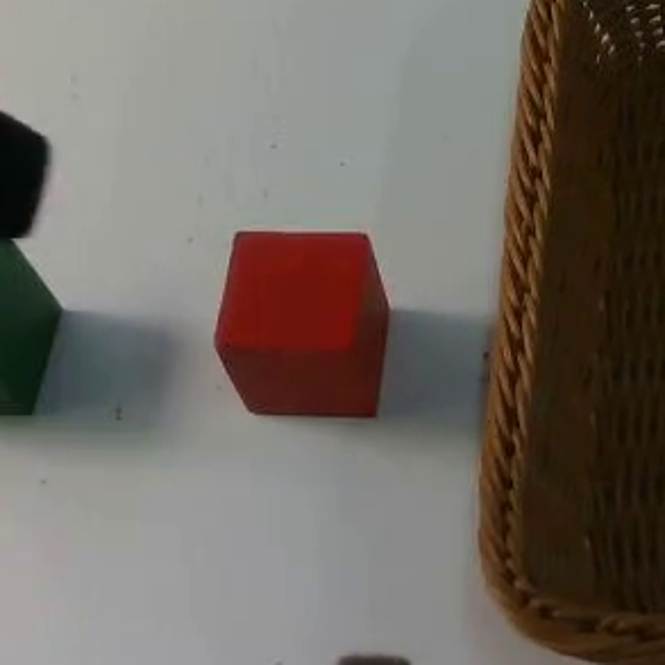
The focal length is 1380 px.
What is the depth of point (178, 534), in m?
0.498
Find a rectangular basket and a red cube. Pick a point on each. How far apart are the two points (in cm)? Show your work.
Rectangular basket: at (525, 373), depth: about 44.4 cm
Red cube: at (302, 325), depth: about 47.5 cm
Gap across the image: about 7.7 cm
Depth gap = 47.5 - 44.4 = 3.1 cm
Straight-line distance = sqrt(gap across the image^2 + depth gap^2) = sqrt(7.7^2 + 3.1^2) = 8.3 cm
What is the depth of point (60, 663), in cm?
47.8
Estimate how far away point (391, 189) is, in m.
0.568
